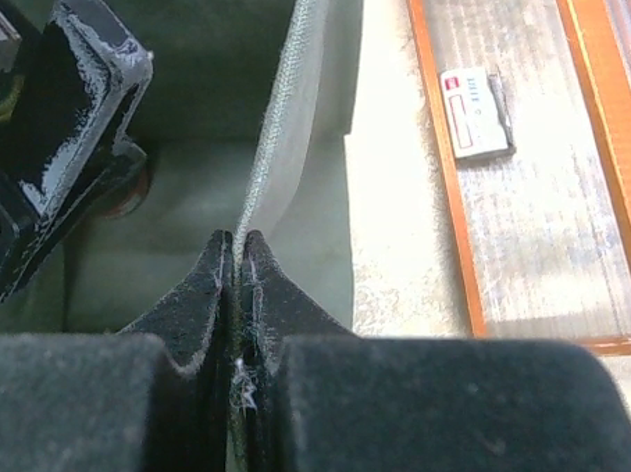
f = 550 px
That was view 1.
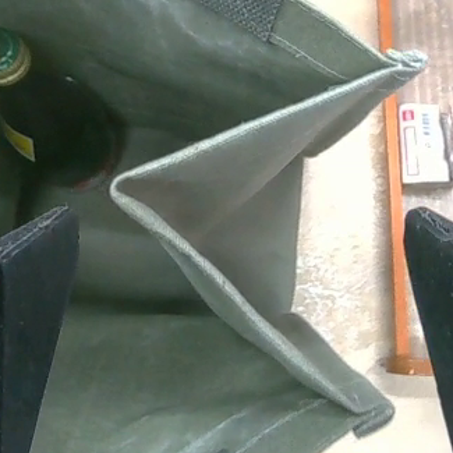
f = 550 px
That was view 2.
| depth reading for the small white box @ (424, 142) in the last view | 45.2 centimeters. |
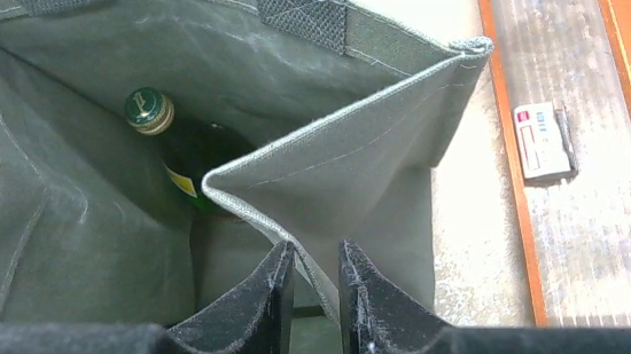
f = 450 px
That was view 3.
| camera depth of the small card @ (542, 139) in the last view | 39.7 centimeters. |
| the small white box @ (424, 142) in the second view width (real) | 4.3 centimeters. |
